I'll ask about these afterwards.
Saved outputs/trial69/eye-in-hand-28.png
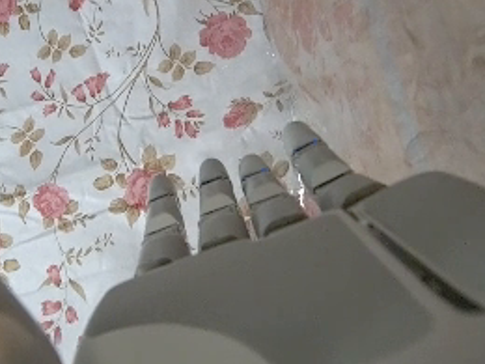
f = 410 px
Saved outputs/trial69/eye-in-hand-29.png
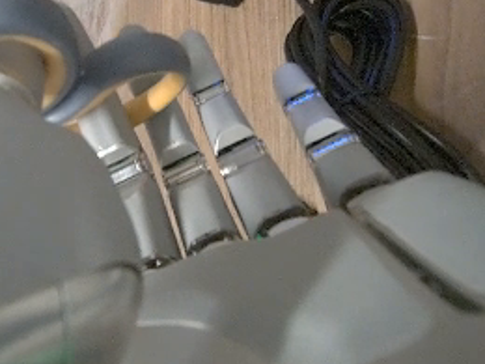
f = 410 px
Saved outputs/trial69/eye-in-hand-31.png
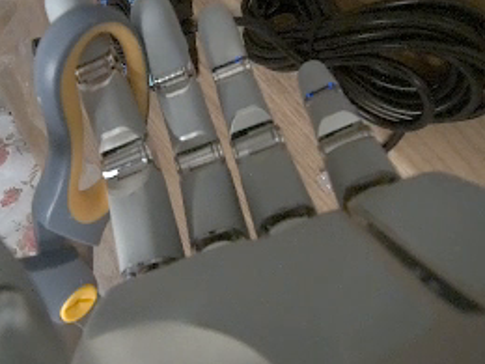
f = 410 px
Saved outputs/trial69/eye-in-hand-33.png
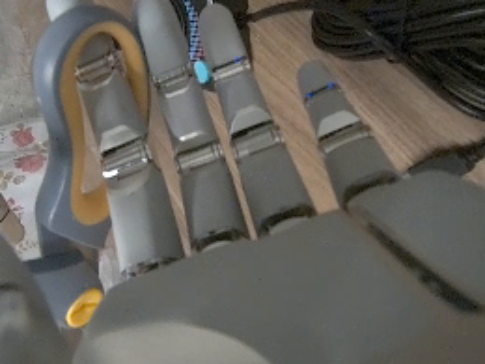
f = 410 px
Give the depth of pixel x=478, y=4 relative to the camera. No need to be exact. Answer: 161 millimetres
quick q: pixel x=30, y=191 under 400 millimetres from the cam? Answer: No
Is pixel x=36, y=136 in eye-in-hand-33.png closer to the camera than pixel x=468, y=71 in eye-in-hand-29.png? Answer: No
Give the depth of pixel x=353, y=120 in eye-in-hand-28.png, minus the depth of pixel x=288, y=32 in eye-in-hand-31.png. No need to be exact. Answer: 132 millimetres
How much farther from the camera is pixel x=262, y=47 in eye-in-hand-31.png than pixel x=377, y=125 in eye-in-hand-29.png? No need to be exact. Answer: 51 millimetres
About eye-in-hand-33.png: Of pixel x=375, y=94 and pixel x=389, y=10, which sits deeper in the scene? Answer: Pixel x=375, y=94
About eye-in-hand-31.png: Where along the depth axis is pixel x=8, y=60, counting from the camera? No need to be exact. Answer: 738 millimetres
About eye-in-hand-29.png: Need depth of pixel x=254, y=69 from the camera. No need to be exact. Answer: 277 millimetres
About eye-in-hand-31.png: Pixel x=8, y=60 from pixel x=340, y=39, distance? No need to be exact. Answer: 767 millimetres
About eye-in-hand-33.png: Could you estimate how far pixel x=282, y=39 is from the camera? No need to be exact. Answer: 284 millimetres
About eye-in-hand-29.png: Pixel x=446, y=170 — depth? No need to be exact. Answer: 160 millimetres
